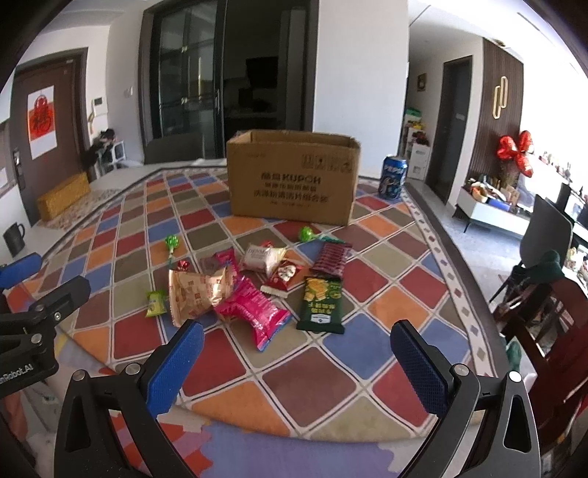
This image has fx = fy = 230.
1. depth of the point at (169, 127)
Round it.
158 centimeters
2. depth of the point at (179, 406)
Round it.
15 centimeters
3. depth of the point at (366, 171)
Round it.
75 centimeters
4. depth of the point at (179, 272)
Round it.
24 centimeters
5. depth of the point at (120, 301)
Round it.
25 centimeters
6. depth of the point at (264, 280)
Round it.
30 centimeters
